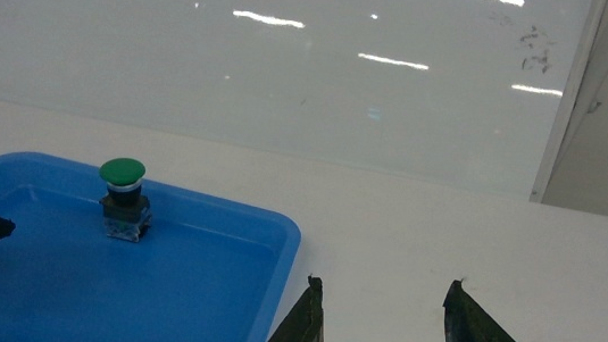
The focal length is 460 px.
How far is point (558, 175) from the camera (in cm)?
68.0
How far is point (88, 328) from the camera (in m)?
0.364
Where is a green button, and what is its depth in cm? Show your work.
Location: (121, 172)
Edge pixels: (99, 172), (144, 172)
Size in pixels = 144 - 99 = 45 px
True size ≈ 3.8 cm
Depth = focal length × true size / size in pixels = 460 × 3.8 / 45 = 38.8 cm
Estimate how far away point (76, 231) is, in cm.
44.5
